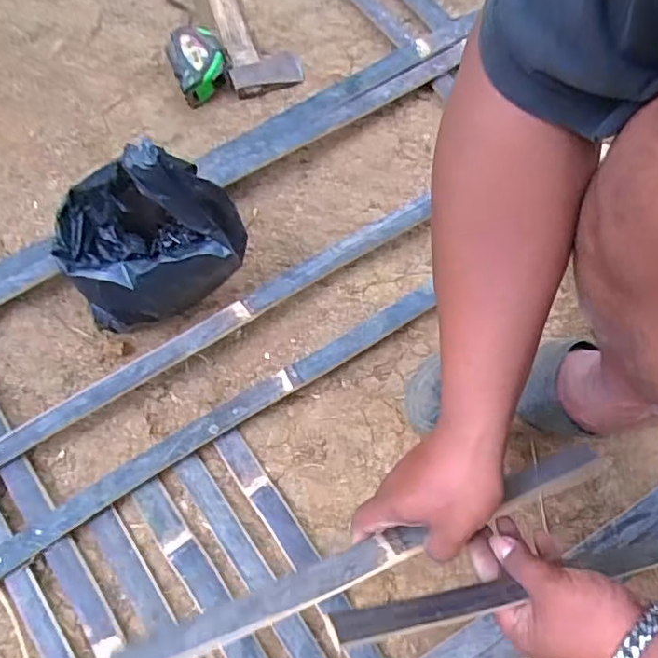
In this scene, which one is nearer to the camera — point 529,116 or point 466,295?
point 529,116

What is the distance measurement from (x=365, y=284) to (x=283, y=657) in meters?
0.40

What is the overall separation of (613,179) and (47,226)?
0.67 m

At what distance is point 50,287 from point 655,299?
25.12 inches

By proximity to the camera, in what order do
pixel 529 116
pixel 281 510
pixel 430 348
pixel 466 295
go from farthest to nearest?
pixel 430 348 > pixel 281 510 > pixel 466 295 > pixel 529 116

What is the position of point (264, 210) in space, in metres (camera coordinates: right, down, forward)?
(-0.075, -0.139, 0.734)

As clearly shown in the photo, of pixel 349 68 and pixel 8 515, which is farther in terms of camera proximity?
pixel 349 68

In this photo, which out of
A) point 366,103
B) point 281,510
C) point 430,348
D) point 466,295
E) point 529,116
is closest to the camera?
point 529,116

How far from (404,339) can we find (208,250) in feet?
0.75

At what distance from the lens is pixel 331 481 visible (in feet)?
1.95

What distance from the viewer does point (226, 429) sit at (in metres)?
0.60

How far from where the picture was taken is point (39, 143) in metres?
0.78

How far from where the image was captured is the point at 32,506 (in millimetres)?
582

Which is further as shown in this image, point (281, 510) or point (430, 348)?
point (430, 348)

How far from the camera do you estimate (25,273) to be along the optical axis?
668mm

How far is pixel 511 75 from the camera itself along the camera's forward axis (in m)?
0.28

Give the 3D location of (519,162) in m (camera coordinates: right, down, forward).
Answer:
(0.098, -0.083, 0.304)

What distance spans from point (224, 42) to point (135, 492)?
0.59 metres

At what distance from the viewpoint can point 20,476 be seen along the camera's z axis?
0.60 metres

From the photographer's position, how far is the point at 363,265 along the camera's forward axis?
0.68 m

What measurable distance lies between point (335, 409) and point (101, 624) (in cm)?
30.8

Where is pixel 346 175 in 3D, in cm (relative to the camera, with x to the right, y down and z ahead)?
(2.4, -18.3, 74.1)

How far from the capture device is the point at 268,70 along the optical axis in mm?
796
